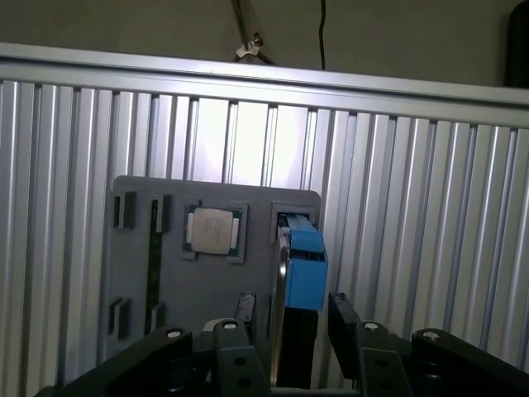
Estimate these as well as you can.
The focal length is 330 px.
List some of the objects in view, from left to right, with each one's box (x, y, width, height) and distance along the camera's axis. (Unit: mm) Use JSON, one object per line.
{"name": "gray plastic tray", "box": [103, 176, 218, 181], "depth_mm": 323}
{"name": "blue and black device", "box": [280, 214, 48, 97], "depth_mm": 172}

